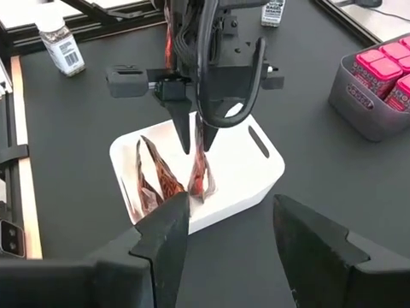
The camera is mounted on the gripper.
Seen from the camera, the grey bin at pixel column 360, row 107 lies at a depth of 44 cm.
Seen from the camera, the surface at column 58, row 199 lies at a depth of 40 cm.
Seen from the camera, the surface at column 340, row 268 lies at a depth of 6 cm.
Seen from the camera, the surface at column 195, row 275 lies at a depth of 35 cm.
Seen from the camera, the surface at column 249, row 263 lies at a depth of 35 cm.
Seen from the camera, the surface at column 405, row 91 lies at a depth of 41 cm.
